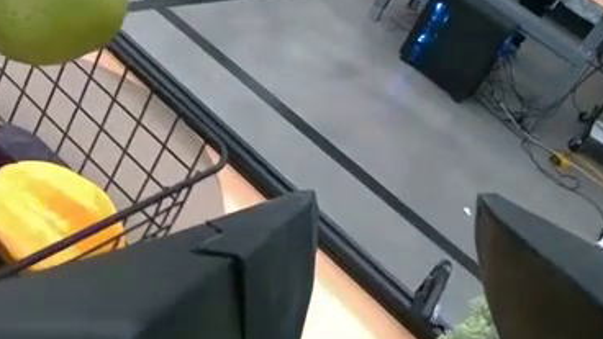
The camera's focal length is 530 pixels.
Question: how much farther is pixel (397, 241) compared to pixel (204, 205)
Reply in plain English.
Answer: The distance from the camera to pixel (397, 241) exceeds that to pixel (204, 205) by 1228 mm.

Question: how much farther is pixel (94, 177) compared to pixel (76, 223)
Reply in plain English.
Answer: The distance from the camera to pixel (94, 177) exceeds that to pixel (76, 223) by 98 mm.

Question: how much farther is pixel (446, 7) compared to pixel (564, 249)
Reply in plain English.
Answer: The distance from the camera to pixel (446, 7) exceeds that to pixel (564, 249) by 2334 mm.

Question: What's the z-distance of pixel (364, 36) from the camera? Reply in plain English.
Answer: The estimated depth of pixel (364, 36) from the camera is 2733 mm.

Question: Distance from pixel (94, 177) to pixel (397, 241)? Reply in plain English.
Answer: Pixel (397, 241) and pixel (94, 177) are 1354 mm apart.

Question: What is the true 3D distance from pixel (446, 7) to pixel (364, 36)? Reply in plain English.
Answer: From pixel (446, 7) to pixel (364, 36) it is 484 mm.

